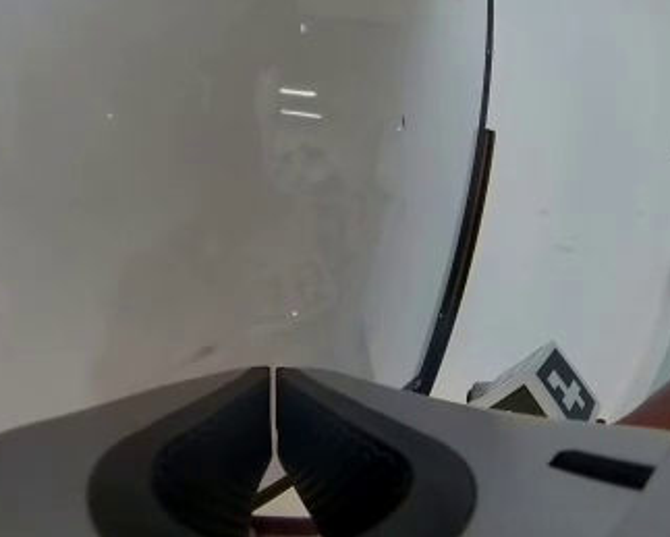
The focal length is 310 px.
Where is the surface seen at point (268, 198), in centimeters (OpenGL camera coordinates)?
(-2.9, 3.0, -13.1)

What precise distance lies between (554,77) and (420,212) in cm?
69.2

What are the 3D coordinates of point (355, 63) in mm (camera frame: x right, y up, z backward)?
(14, 108, -145)

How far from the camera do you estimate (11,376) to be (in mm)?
70

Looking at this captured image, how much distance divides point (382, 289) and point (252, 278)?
132 mm

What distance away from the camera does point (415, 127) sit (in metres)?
0.213

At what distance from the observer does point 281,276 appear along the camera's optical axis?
0.503 feet

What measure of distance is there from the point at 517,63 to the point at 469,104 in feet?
1.534

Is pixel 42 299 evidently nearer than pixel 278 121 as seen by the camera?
Yes

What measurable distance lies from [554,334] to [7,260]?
106.7cm

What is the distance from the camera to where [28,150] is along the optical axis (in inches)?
2.22

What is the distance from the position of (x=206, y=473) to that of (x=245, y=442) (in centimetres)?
2.0

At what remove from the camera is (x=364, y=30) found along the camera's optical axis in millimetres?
141

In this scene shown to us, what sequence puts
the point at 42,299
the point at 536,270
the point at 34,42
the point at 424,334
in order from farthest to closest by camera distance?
the point at 536,270 > the point at 424,334 > the point at 42,299 > the point at 34,42

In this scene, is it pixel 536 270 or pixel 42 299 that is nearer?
pixel 42 299

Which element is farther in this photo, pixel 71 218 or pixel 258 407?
pixel 258 407

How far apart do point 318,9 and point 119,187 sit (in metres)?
0.119

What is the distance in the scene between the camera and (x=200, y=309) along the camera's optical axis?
0.402ft

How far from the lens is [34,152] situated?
0.058m

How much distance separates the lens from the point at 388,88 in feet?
0.571

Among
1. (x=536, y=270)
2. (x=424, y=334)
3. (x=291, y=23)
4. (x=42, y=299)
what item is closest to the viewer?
(x=42, y=299)

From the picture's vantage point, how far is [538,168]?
649mm

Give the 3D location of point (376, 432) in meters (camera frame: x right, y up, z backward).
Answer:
(0.011, -0.040, -0.074)
